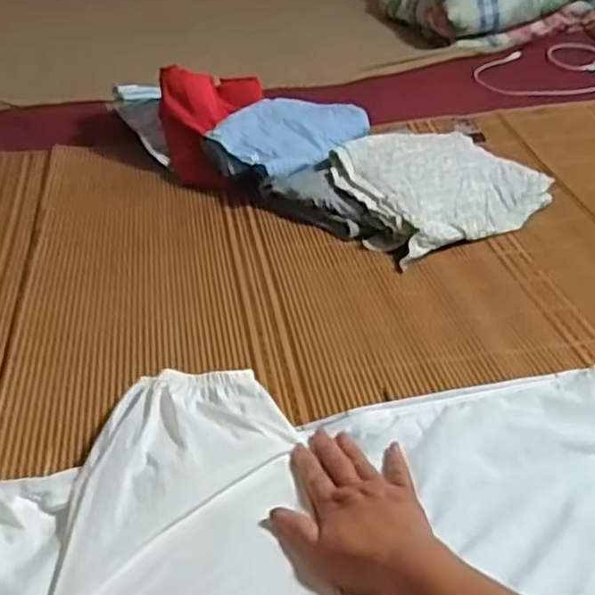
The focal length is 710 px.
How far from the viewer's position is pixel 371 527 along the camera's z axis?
541 mm

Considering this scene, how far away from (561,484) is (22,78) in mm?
1276

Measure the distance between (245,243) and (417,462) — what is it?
43.2 centimetres

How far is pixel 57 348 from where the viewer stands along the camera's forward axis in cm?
78.2

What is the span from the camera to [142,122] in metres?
1.123

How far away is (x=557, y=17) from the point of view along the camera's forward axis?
1575 millimetres

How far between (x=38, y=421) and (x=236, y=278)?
0.971 ft

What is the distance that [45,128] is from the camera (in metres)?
1.268

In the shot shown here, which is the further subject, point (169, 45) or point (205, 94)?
point (169, 45)

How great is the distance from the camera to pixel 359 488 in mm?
596

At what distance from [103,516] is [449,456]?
0.299m

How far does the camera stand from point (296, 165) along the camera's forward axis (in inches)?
40.82

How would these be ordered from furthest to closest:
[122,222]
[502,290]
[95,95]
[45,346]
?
[95,95] > [122,222] > [502,290] > [45,346]

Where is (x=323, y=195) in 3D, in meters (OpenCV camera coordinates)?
(0.037, -0.144, 1.001)

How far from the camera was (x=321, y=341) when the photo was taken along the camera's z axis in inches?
31.35

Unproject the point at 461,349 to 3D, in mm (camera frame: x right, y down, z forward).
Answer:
(183, 57, 789)

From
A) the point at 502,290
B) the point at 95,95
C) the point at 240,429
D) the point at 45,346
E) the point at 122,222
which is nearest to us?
the point at 240,429

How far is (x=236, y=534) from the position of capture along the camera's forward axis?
584 millimetres

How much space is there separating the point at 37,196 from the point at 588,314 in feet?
2.544

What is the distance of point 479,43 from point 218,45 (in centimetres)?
57.0

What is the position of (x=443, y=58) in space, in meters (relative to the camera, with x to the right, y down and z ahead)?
(0.322, -0.526, 1.544)

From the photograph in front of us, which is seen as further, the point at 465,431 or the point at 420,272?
the point at 420,272

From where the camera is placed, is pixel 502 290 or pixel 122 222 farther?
pixel 122 222
